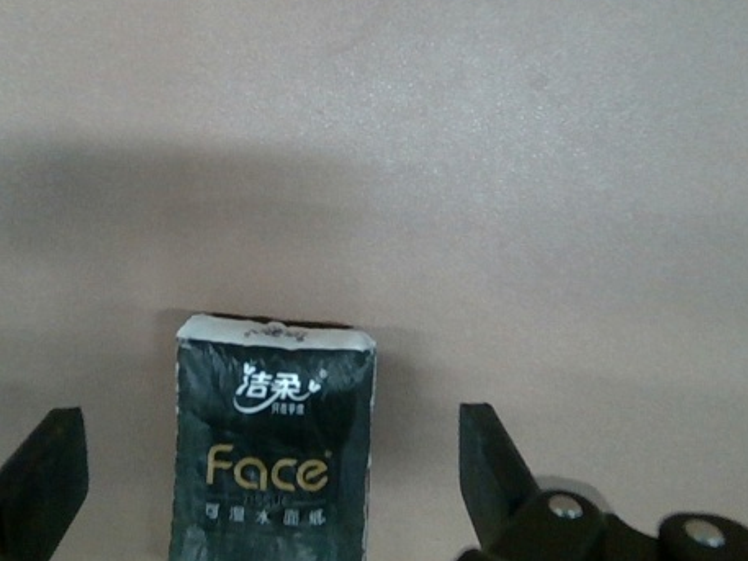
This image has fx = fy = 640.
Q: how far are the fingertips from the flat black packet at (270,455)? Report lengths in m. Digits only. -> 0.010
